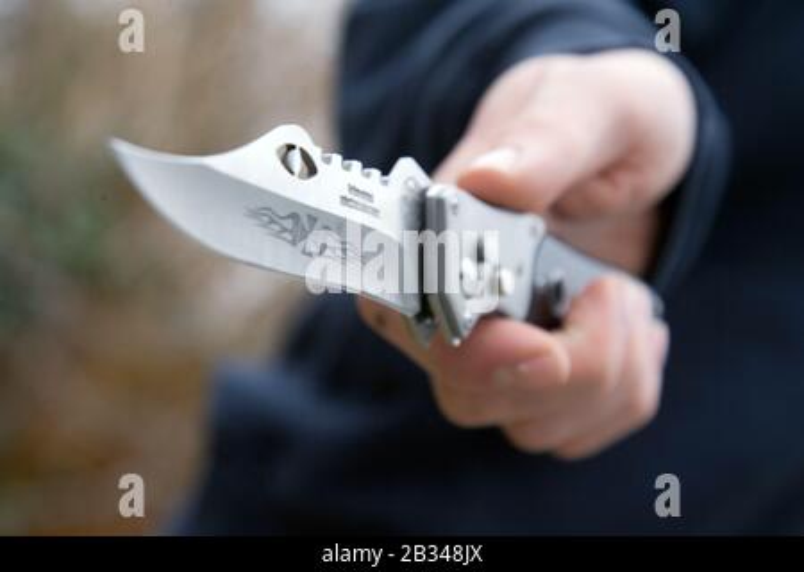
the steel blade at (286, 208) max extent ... 9 centimeters
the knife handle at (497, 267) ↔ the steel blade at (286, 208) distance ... 11 centimeters
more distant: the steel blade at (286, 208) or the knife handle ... The knife handle
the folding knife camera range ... 57 centimeters
